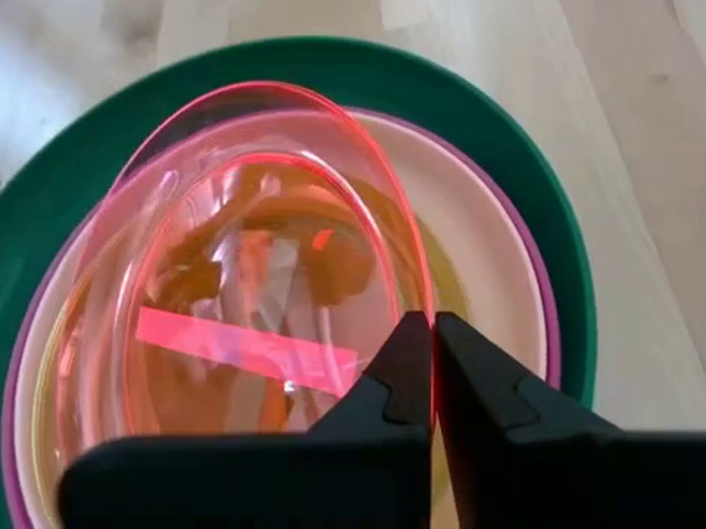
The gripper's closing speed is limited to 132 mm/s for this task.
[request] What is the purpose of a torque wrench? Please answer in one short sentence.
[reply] A torque wrench is used to tighten a fastener to a specified torque.
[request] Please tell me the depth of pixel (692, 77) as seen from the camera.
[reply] approx. 205mm
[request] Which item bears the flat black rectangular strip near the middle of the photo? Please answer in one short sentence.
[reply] The flat strip is bright pink rather than black, and it appears on the translucent pinkish item.
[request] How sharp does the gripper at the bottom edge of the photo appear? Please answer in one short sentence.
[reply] The gripper appears dark and somewhat blurred.
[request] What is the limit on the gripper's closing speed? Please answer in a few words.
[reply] 132 mm/s
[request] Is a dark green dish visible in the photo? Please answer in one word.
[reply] Yes
